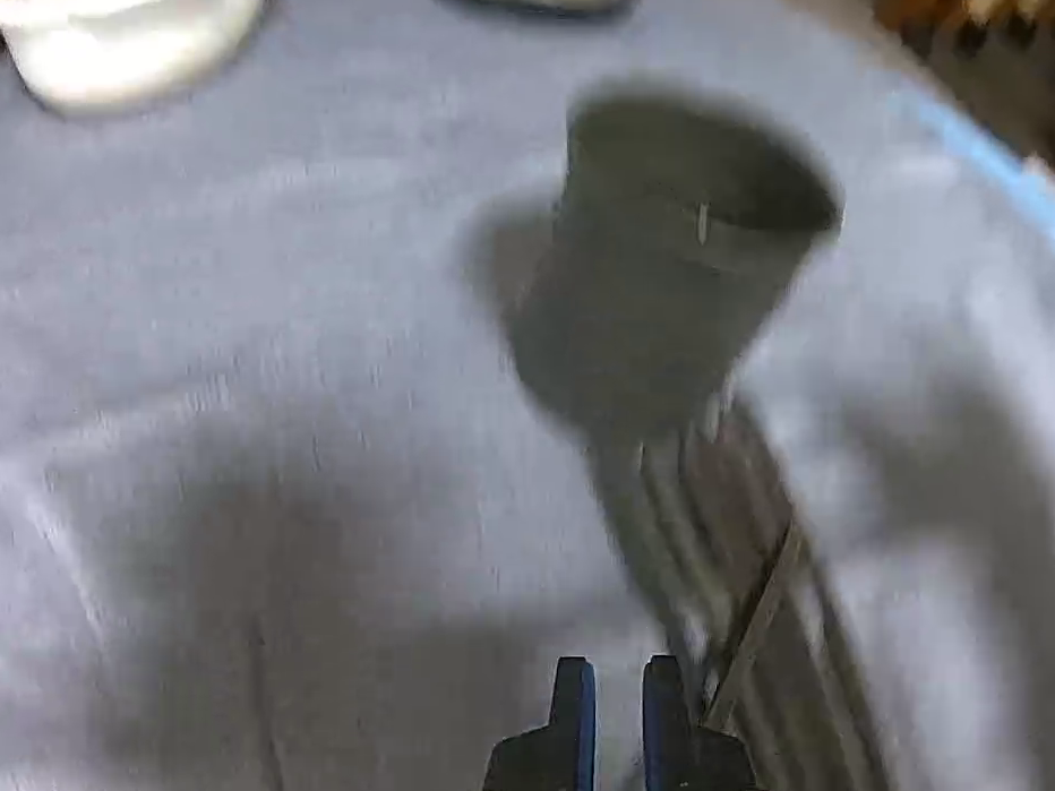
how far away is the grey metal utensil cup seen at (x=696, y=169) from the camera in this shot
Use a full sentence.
From the viewpoint of this photo, the grey metal utensil cup seen at (x=696, y=169) is 19.6 centimetres away.

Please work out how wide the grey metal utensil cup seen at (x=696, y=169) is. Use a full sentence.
The true width of the grey metal utensil cup seen at (x=696, y=169) is 6.8 centimetres.

